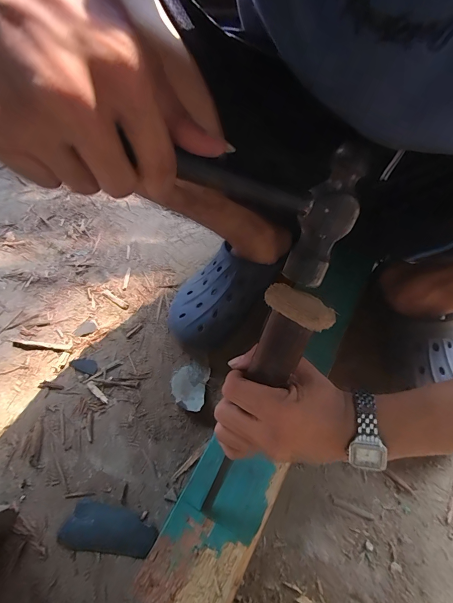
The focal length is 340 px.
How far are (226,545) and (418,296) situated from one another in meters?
0.364

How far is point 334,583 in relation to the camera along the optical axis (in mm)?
374

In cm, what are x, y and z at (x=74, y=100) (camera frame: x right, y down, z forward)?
(-5.5, -7.3, 12.1)

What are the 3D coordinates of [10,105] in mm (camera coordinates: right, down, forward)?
(-81, -74, 126)

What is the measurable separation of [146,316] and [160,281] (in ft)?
0.233

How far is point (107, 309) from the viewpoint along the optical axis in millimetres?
542

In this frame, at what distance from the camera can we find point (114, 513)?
0.404m

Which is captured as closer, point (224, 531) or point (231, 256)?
point (224, 531)

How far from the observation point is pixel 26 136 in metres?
0.132

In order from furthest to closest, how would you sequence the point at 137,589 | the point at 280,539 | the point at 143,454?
the point at 143,454 > the point at 280,539 > the point at 137,589

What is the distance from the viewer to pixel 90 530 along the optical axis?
395mm

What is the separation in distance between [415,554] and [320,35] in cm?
51.5

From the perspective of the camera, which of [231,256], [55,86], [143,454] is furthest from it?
[231,256]

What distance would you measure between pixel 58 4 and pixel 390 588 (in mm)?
547

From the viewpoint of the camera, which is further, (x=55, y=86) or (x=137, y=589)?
(x=137, y=589)

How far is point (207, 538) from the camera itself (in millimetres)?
350

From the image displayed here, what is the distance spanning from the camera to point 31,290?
1.857 ft

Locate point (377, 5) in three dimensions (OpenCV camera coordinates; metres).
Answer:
(0.082, -0.161, 0.183)

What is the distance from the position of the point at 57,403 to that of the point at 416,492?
18.98 inches

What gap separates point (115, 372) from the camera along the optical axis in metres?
0.489

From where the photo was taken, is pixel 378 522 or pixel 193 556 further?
pixel 378 522

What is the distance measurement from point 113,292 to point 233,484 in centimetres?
34.6

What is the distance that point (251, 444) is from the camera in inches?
10.49
